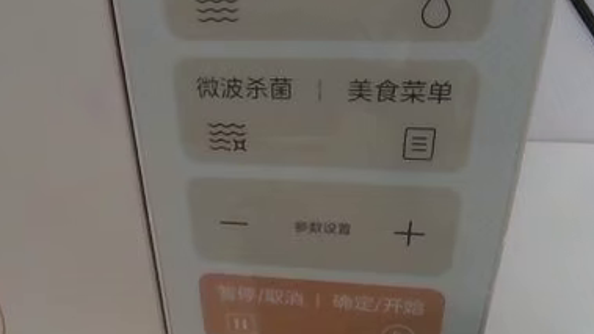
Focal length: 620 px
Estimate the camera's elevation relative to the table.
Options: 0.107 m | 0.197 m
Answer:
0.197 m
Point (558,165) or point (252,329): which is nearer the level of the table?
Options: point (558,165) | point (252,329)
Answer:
point (558,165)
